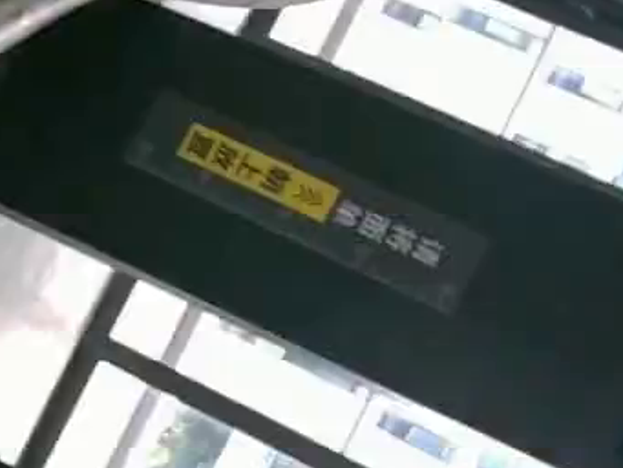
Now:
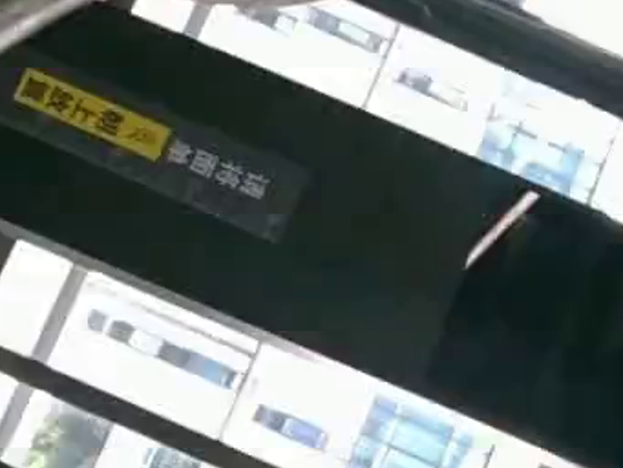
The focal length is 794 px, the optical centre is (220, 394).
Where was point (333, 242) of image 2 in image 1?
[511, 315]
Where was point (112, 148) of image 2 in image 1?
[277, 209]
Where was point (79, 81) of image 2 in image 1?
[244, 135]
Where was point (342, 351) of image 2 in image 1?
[515, 436]
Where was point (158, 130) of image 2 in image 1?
[326, 190]
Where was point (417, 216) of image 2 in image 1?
[607, 290]
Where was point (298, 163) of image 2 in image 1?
[476, 229]
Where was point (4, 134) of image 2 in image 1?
[168, 191]
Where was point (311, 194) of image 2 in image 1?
[489, 263]
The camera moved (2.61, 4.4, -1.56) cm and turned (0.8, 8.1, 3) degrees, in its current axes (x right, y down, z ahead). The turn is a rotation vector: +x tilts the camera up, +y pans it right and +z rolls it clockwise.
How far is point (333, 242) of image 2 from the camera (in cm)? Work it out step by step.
Match in image 1: (511, 315)
Lens distortion: small
With the camera's turn undone = (511, 315) rotated by (-0.8, -8.1, -3) degrees = (385, 317)
Shift in y = 317 − 242 = 75 px
Pixels from centre = 317 − 394 = -77 px
Depth = (focal length × move down − pixels from centre × move ahead) ÷ shift = (794 × 4.4 − (-77) × (-1.56)) ÷ 75 = (3493.6 − 120.12) ÷ 75 = 3373.48 ÷ 75 = 45.0 cm
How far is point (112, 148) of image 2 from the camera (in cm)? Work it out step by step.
Match in image 1: (277, 209)
Lens distortion: small
With the camera's turn undone = (277, 209) rotated by (-0.8, -8.1, -3) degrees = (155, 221)
Shift in y = 221 − 148 = 73 px
Pixels from centre = 221 − 394 = -173 px
Depth = (focal length × move down − pixels from centre × move ahead) ÷ shift = (794 × 4.4 − (-173) × (-1.56)) ÷ 73 = (3493.6 − 269.88) ÷ 73 = 3223.72 ÷ 73 = 44.2 cm
